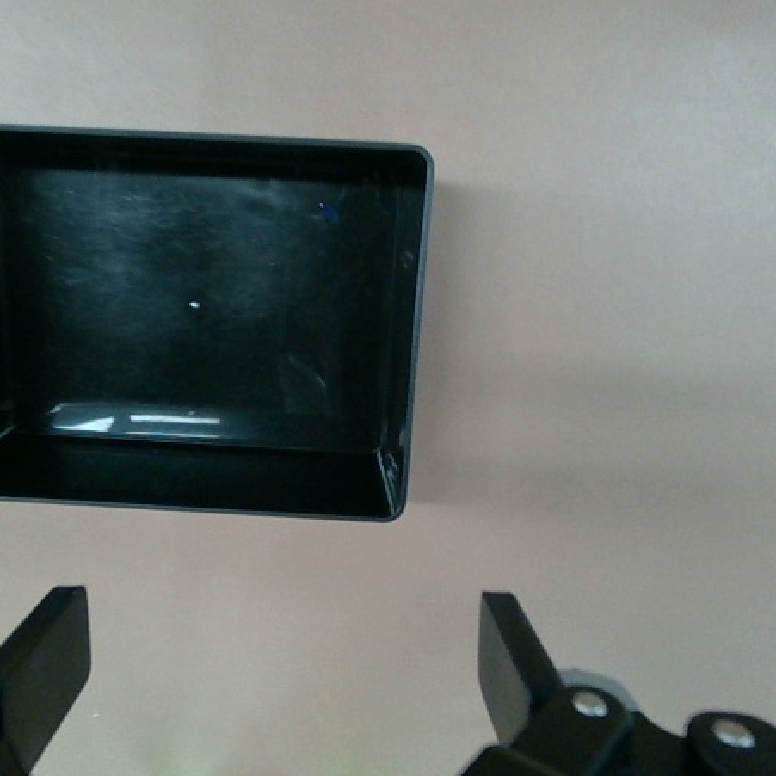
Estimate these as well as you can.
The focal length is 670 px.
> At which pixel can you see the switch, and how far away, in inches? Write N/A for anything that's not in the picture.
N/A
